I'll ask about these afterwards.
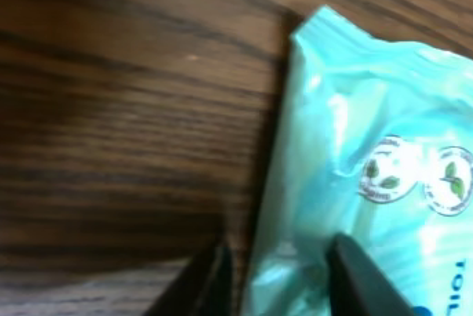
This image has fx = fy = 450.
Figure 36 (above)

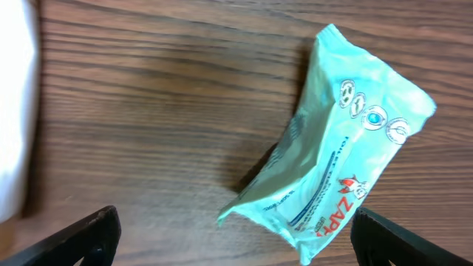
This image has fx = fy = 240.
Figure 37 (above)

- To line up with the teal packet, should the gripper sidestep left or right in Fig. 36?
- Right
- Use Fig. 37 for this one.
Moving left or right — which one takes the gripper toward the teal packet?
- Right
